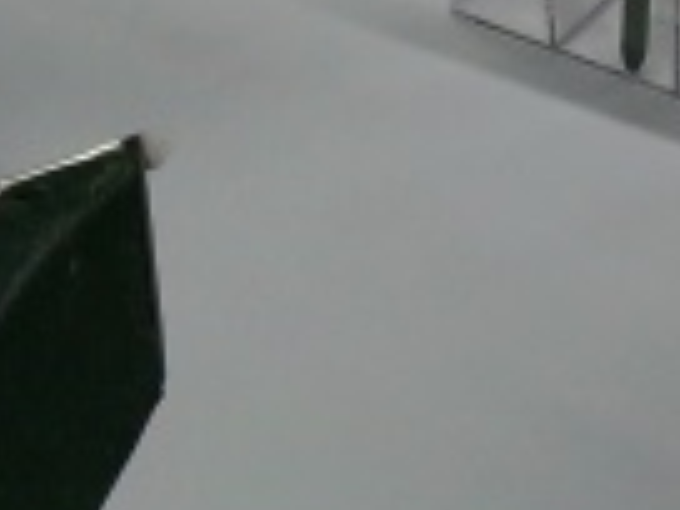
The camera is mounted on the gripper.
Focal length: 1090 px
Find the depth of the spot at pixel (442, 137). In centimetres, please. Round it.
30 centimetres or so.

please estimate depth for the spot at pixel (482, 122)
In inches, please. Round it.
Around 12 inches.

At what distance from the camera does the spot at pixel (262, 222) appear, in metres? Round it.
I'd estimate 0.29 metres.

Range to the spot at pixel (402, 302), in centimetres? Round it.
It's 26 centimetres away.

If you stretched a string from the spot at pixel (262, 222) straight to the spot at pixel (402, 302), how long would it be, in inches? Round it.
2 inches or so.

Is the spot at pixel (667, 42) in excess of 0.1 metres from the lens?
yes

